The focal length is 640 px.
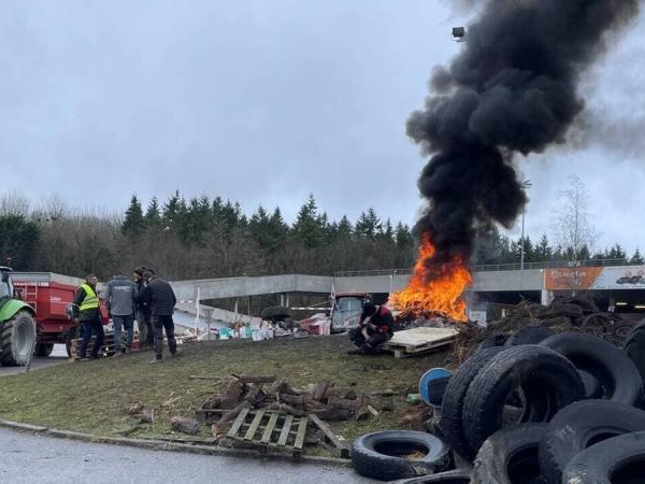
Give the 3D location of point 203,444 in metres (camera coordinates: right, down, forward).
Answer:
(-1.35, 2.30, 7.25)

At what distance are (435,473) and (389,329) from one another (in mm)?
6250

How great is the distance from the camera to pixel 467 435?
605cm

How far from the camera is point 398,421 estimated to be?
8.08 m

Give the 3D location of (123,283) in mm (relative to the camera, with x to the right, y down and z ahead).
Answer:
(-4361, 906, 13913)

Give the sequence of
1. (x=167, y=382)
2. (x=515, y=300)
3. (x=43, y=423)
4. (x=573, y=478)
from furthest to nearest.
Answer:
(x=515, y=300) > (x=167, y=382) > (x=43, y=423) > (x=573, y=478)

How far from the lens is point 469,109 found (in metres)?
16.9

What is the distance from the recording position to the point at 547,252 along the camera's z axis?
5420cm

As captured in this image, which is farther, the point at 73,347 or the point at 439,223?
the point at 439,223

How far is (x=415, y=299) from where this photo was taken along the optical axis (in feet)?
55.9

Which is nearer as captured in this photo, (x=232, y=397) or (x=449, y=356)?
(x=232, y=397)

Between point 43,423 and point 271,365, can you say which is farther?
point 271,365

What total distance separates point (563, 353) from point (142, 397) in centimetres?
587

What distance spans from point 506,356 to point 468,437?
33.1 inches

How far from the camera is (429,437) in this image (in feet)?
22.8

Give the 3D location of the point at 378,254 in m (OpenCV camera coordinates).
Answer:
(5.66, 1.24, 64.23)

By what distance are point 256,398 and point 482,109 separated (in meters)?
10.8

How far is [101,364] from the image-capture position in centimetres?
1282

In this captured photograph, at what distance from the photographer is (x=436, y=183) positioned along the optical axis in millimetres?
17759

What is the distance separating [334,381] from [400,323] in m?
5.57

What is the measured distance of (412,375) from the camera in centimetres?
1032

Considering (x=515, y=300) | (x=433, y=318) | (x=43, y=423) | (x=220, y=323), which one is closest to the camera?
(x=43, y=423)

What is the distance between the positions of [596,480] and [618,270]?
36348 mm
